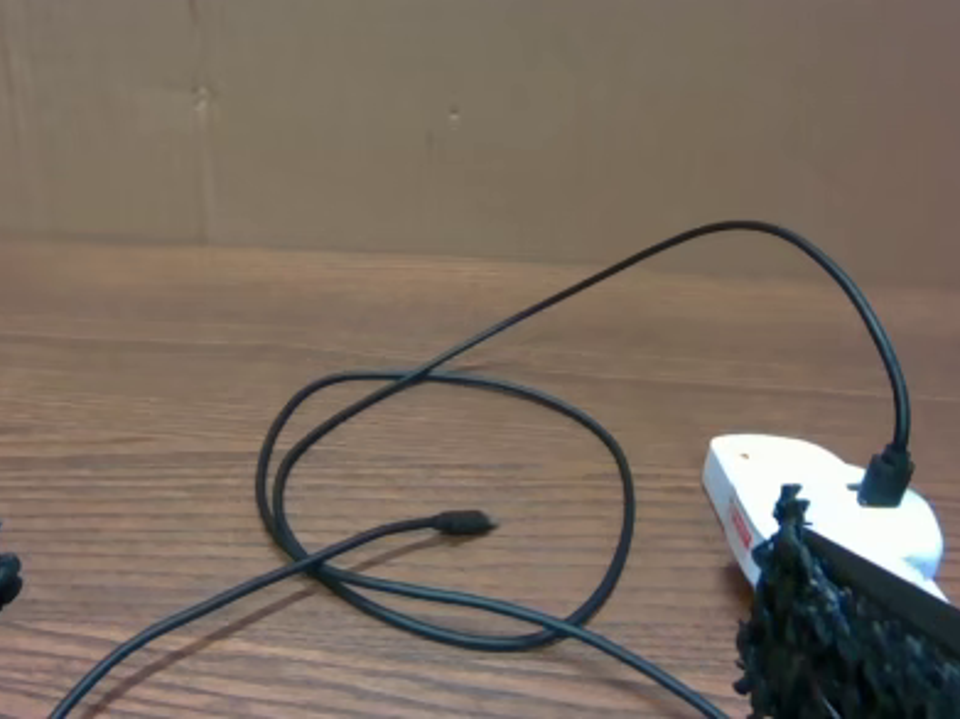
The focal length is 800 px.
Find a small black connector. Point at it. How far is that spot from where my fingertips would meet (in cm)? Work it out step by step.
Where the fingertips would meet: pixel (377, 566), depth ≈ 9.5 cm
Small black connector: pixel (890, 469), depth ≈ 29.0 cm
Ahead = object depth - fingertip depth = 29.0 - 9.5 = 19.5 cm
Right of the fingertips ≈ 18.8 cm
Down from the fingertips ≈ 3.7 cm
Distance = √(ahead² + right² + down²) = √(19.5² + 18.8² + 3.7²) = 27.3 cm
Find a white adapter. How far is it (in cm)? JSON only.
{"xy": [890, 536], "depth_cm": 28.5}
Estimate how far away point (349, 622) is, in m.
0.314
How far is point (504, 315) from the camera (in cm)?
55.0
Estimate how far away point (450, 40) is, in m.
0.576
